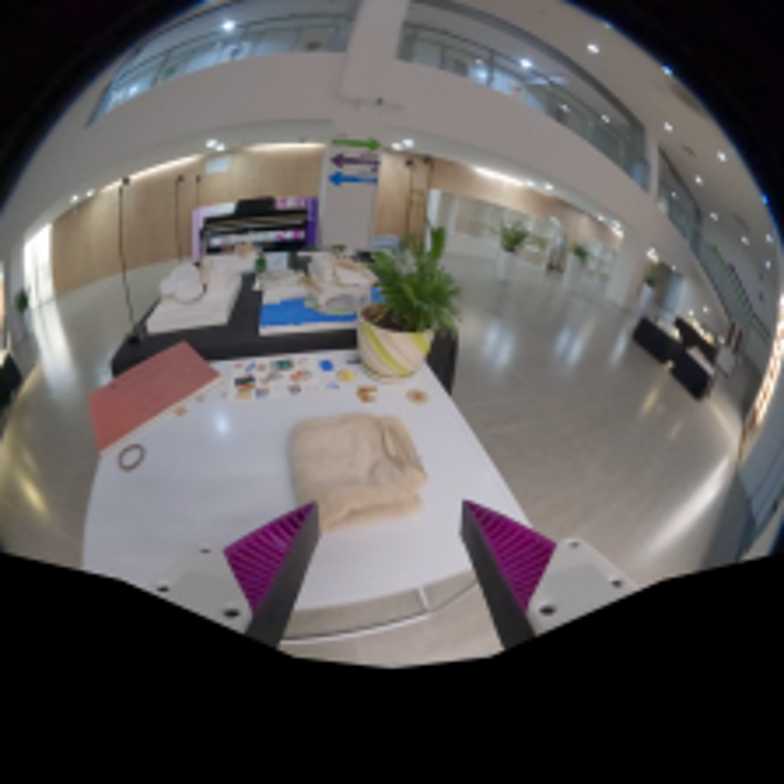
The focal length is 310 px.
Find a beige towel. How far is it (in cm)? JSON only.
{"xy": [355, 470], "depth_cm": 47.3}
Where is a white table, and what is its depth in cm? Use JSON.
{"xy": [176, 491], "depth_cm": 40.7}
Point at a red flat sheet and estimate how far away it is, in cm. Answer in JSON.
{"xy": [148, 400], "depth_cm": 54.2}
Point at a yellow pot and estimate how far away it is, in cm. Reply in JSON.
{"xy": [404, 323], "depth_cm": 69.5}
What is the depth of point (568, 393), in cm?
238.9
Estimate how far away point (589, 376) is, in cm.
272.6
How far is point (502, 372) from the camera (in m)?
2.48
